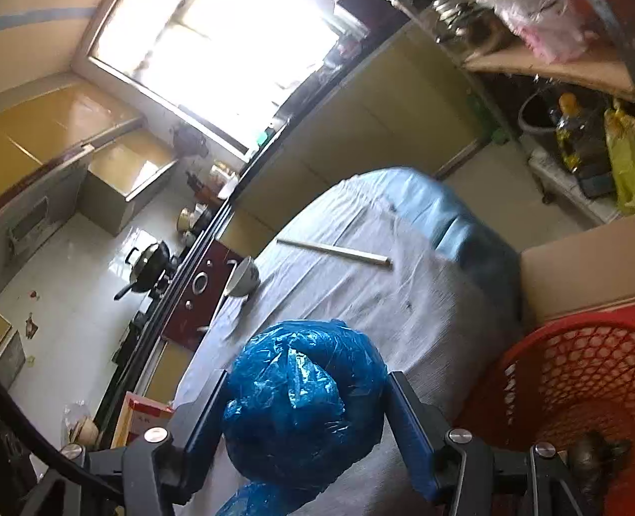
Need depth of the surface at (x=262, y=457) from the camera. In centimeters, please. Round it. 9 centimeters
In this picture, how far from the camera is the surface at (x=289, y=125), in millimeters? 1425 millimeters
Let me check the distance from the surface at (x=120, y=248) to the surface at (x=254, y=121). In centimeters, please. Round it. 125 centimeters
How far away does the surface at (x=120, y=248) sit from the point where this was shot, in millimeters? 1591 millimeters
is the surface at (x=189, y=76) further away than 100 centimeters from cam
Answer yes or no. Yes
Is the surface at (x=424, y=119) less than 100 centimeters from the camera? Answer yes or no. No
